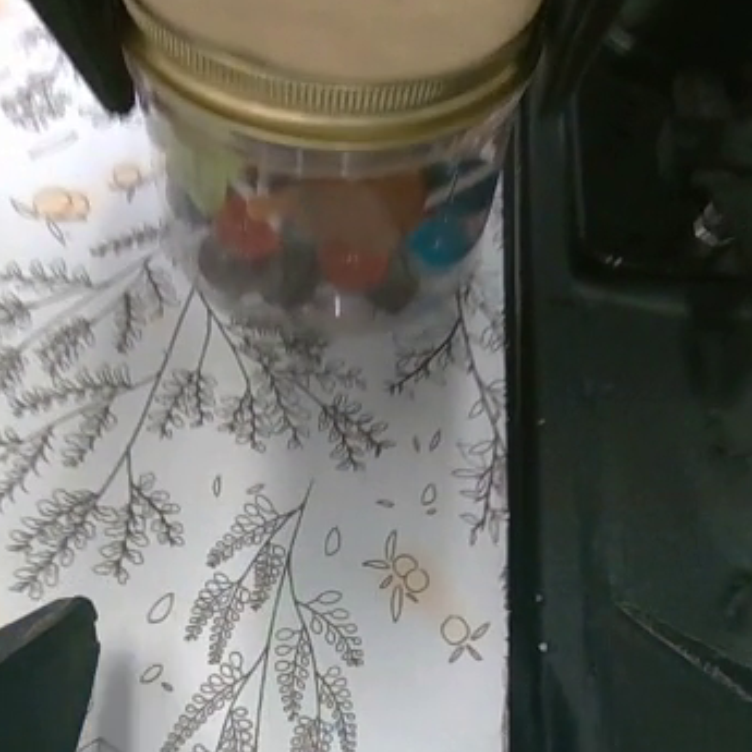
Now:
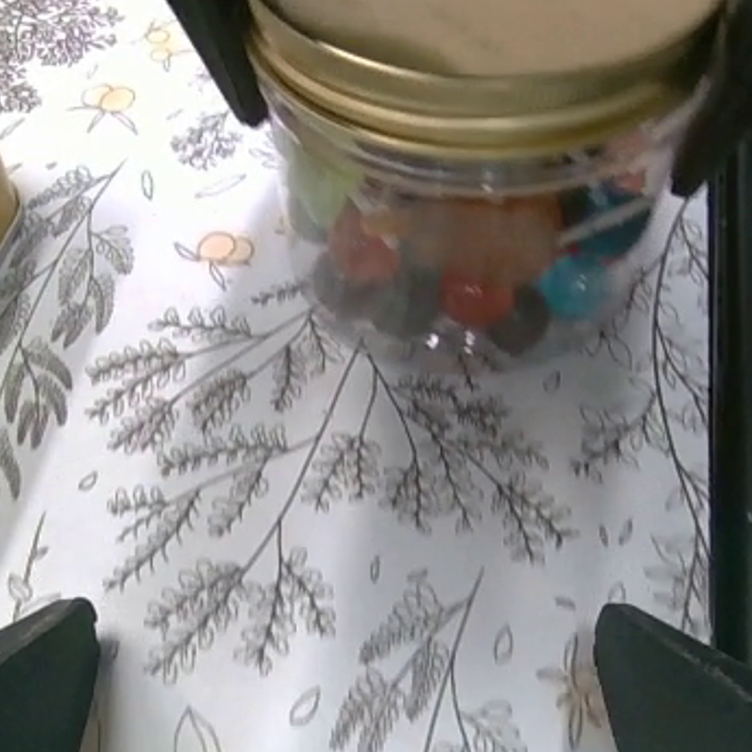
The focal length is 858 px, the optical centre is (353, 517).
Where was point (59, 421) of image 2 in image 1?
out of view
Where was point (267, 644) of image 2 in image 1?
[123, 557]
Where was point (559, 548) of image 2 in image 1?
[378, 457]
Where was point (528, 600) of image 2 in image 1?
[353, 503]
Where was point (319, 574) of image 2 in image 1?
[167, 494]
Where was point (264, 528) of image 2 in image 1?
[115, 457]
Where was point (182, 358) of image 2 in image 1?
[26, 308]
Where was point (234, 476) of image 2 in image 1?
[83, 413]
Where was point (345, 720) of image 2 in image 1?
[197, 616]
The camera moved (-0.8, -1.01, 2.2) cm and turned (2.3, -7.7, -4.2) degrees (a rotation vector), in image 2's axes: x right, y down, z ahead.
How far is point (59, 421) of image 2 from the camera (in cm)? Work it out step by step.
Same point in image 1: out of view, so can't triangulate
Depth ≈ 17.9 cm
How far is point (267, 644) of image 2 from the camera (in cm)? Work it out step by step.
Same point in image 1: (123, 557)
Lens distortion: small
Corrected for the turn = (123, 557) rotated by (-2.3, 7.7, 4.2) degrees = (239, 578)
Parallax in y = 578 - 644 = -66 px
Pixels from centre = 578 - 517 = 61 px
Depth = (focal length * move down - pixels from centre * move ahead) / parallax = (858 * (-1.01) - 61 * 2.2) / (-66) = (-866.58 - 134.2) / (-66) = -1000.78 / (-66) = 15.2 cm
